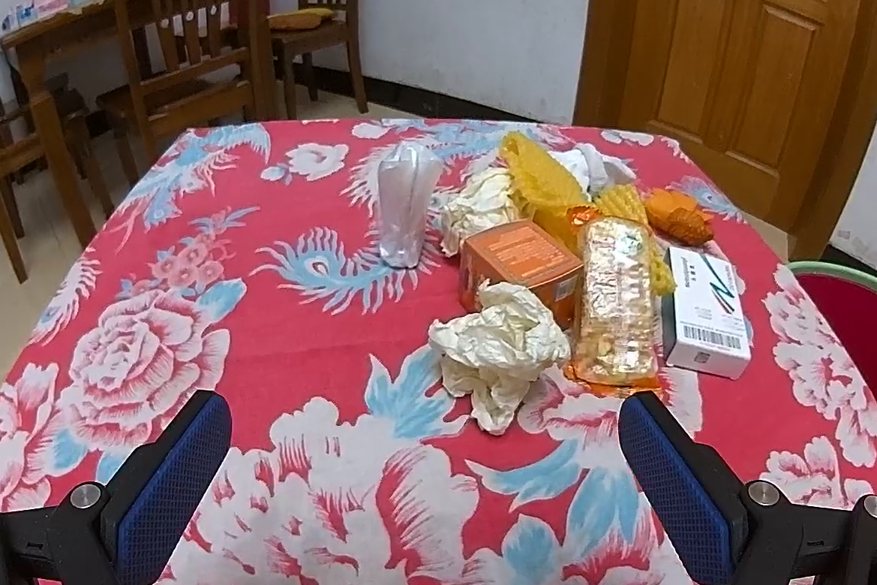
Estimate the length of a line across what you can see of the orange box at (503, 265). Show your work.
Actual span: about 6.4 cm
Edge pixels: (460, 258), (580, 280)
Span in pixels = sqrt((580 - 460)^2 + (280 - 258)^2) = 122 px
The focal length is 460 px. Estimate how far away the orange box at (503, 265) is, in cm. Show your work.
Distance from the camera = focal length * actual span / span in pixels = 460 * 6.4 / 122 = 24.1 cm
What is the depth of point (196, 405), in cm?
9.5
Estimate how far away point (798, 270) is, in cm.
36.0
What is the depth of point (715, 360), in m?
0.216
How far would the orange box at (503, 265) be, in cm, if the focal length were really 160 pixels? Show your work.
Distance from the camera = focal length * actual span / span in pixels = 160 * 6.4 / 122 = 8.4 cm
